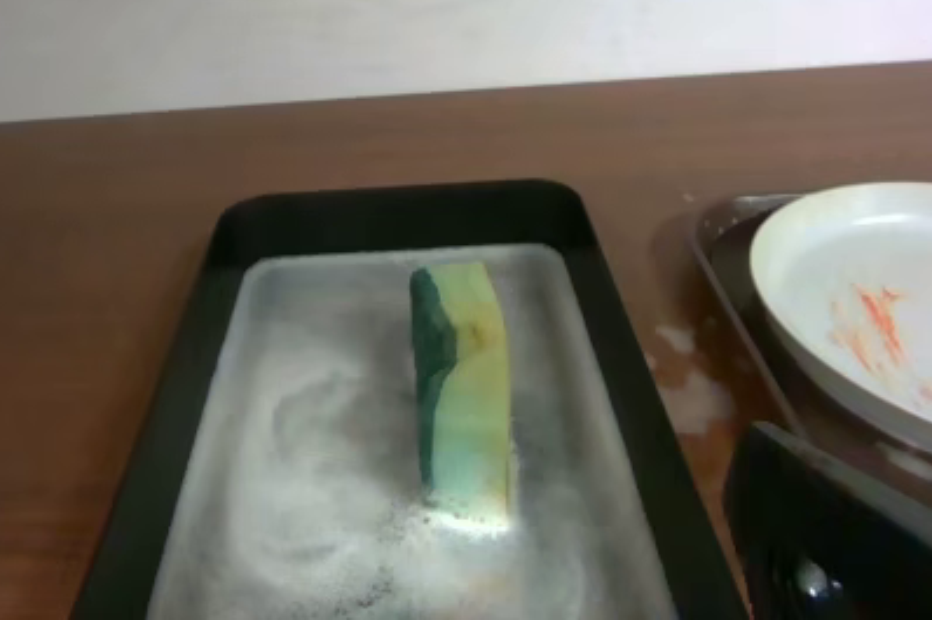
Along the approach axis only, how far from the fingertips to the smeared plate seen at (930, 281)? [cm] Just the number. 23.3
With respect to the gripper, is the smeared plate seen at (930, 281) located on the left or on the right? right
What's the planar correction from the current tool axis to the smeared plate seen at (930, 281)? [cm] 27.2 right, 11.9 down
